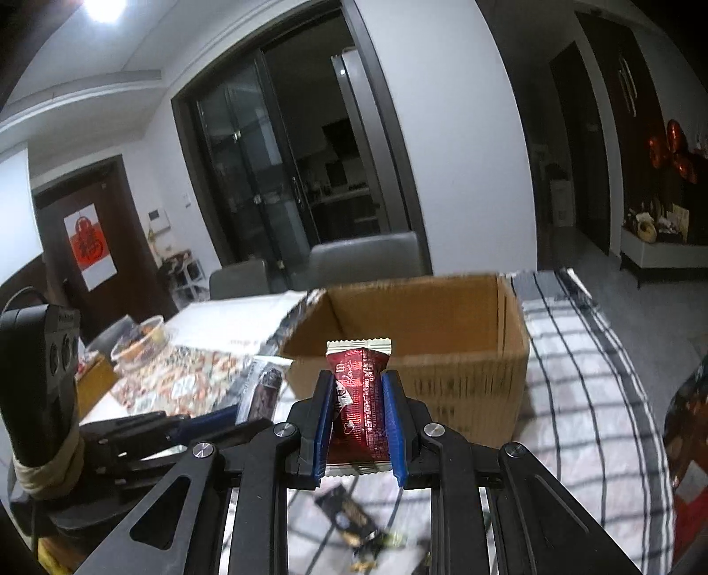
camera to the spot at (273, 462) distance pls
In this image, the depth of the spot at (273, 462) is roughly 6 centimetres.

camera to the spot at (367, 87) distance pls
In this image, the depth of the spot at (367, 87) is roughly 113 centimetres.

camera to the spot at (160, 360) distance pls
In this image, the depth of the spot at (160, 360) is roughly 68 centimetres.

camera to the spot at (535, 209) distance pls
In this image, the depth of the spot at (535, 209) is roughly 108 centimetres.

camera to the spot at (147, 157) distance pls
In this image, the depth of the spot at (147, 157) is roughly 161 centimetres.

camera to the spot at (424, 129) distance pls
In this image, the depth of the spot at (424, 129) is roughly 108 centimetres.

